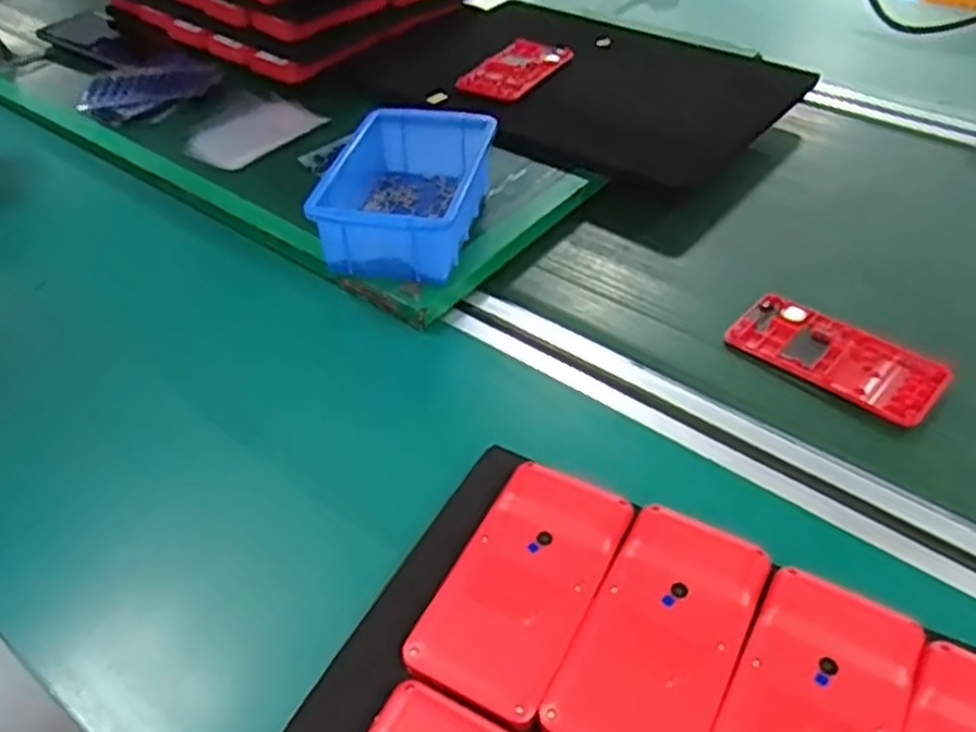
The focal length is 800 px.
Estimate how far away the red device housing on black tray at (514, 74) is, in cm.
73.1
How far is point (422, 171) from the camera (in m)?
0.531
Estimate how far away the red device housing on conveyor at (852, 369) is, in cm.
49.1
